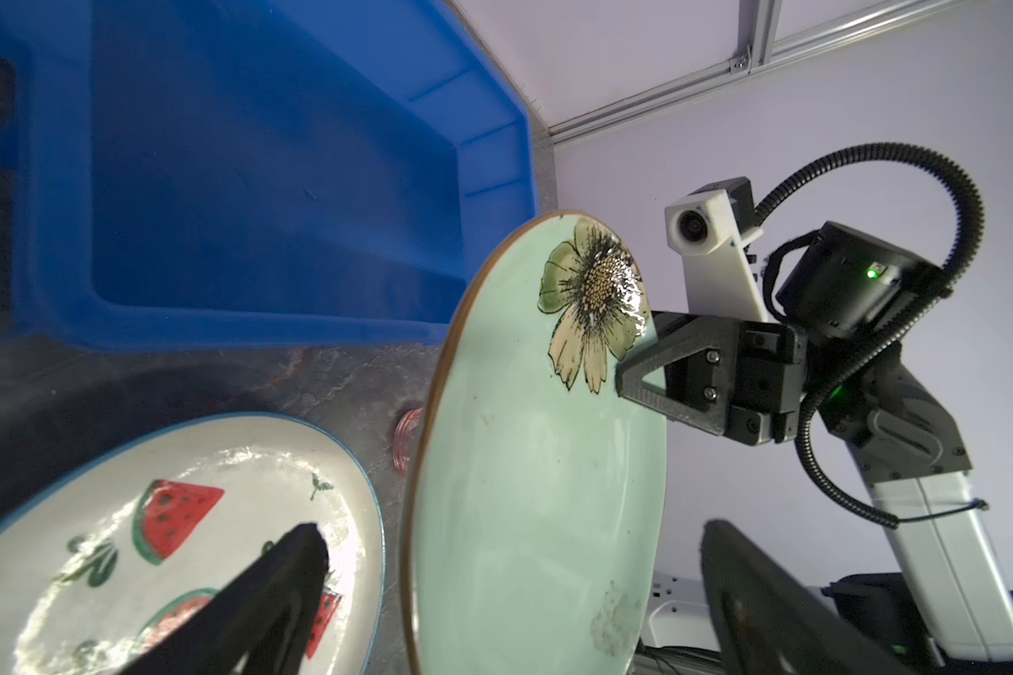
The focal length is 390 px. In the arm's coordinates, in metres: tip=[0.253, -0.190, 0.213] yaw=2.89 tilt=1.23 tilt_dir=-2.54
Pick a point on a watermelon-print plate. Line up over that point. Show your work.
Watermelon-print plate: at (119, 551)
Going straight down, the gripper lands at: (449, 544)
Offset right in the picture ≈ -0.007 m
Offset up in the picture ≈ -0.014 m
Picture right, in the arm's axes = (cos(yaw), sin(yaw)) = (cos(2.89), sin(2.89)) = (-0.969, 0.249)
Picture up, in the arm's axes = (-sin(yaw), cos(yaw)) = (-0.249, -0.969)
Move = offset right × picture right + offset up × picture up = -0.007 × (-0.969, 0.249) + (-0.014) × (-0.249, -0.969) = (0.010, 0.012) m
Target = tip + move = (0.253, -0.190) + (0.010, 0.012) = (0.263, -0.178) m
Distance to move = √(0.010² + 0.012²) = 0.016 m
Already lined up (within 0.02 m)? 0.016 < 0.02, so yes
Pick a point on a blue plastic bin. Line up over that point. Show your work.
Blue plastic bin: at (269, 149)
Going straight down, the gripper lands at: (449, 544)
Offset right in the picture ≈ 0.020 m (measured parallel to the ground, though from here the point appears left of the landing spot)
Offset up in the picture ≈ 0.203 m
Picture right, in the arm's axes = (cos(yaw), sin(yaw)) = (cos(2.89), sin(2.89)) = (-0.969, 0.249)
Picture up, in the arm's axes = (-sin(yaw), cos(yaw)) = (-0.249, -0.969)
Move = offset right × picture right + offset up × picture up = 0.020 × (-0.969, 0.249) + 0.203 × (-0.249, -0.969) = (-0.070, -0.192) m
Target = tip + move = (0.253, -0.190) + (-0.070, -0.192) = (0.183, -0.382) m
Distance to move = √((-0.070)² + (-0.192)²) = 0.204 m
Already lined up (within 0.02 m)? 0.204 ≥ 0.02, so no
